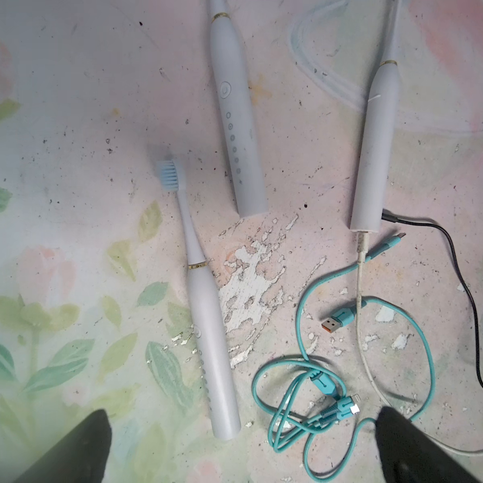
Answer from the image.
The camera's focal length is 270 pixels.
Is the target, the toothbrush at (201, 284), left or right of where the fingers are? left
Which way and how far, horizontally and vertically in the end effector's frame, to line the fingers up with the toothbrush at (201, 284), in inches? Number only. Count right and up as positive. -1.2, -0.8
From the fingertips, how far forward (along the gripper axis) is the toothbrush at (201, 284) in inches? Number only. 4.5
